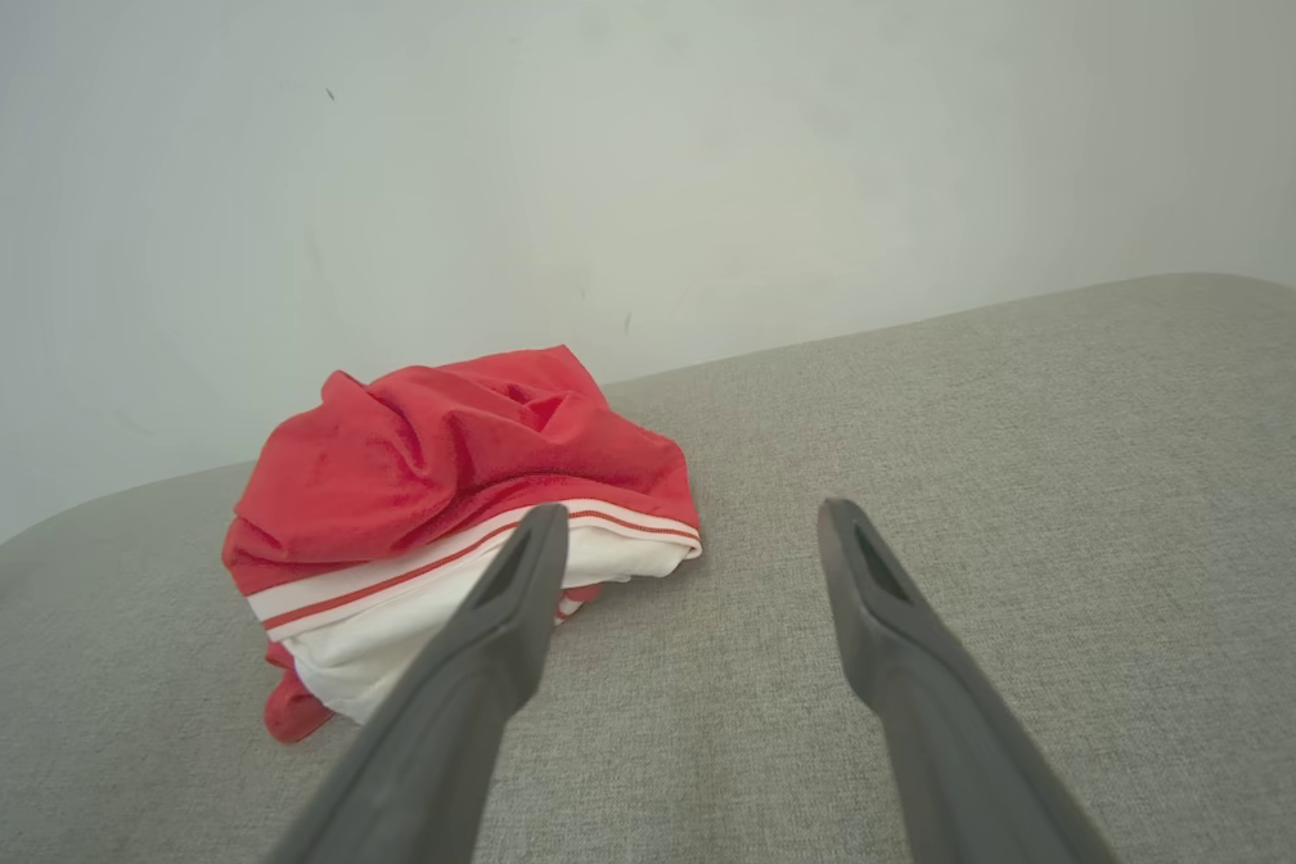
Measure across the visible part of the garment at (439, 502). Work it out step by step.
True span ~ 14.7 cm
Opposite edges: (247, 596), (619, 416)
Span in pixels = sqrt((619 - 247)**2 + (596 - 416)**2) = 413 px
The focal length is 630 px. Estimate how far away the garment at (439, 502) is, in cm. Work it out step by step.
Depth = focal length * true span / span in pixels = 630 * 14.7 / 413 = 22.4 cm
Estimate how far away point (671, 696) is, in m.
0.21
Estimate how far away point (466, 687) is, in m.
0.07
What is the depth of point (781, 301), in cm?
59.3
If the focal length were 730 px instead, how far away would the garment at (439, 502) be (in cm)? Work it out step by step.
Depth = focal length * true span / span in pixels = 730 * 14.7 / 413 = 26.0 cm
